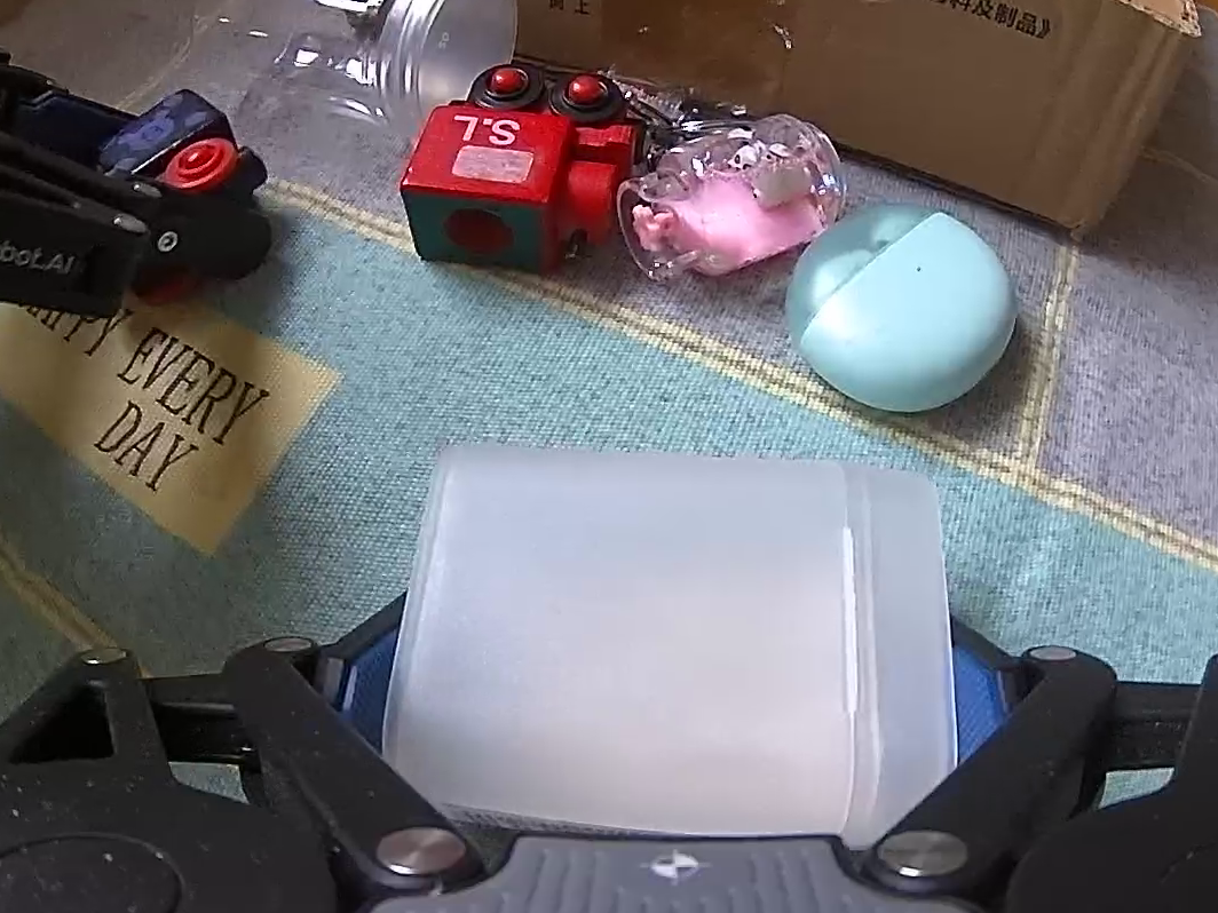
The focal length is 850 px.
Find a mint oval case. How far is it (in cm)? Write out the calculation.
Position in the image: (895, 307)
Edge pixels: (826, 232), (977, 383)
Size in the image = √((977 - 826)² + (383 - 232)²) = 214 px
Real size ≈ 4.9 cm
Depth = focal length · real size / size in the image = 850 · 4.9 / 214 = 19.5 cm
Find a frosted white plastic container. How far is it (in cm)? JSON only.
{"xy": [670, 640], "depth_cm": 10.4}
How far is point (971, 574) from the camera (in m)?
0.170
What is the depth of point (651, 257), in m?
0.200
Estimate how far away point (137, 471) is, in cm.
16.7
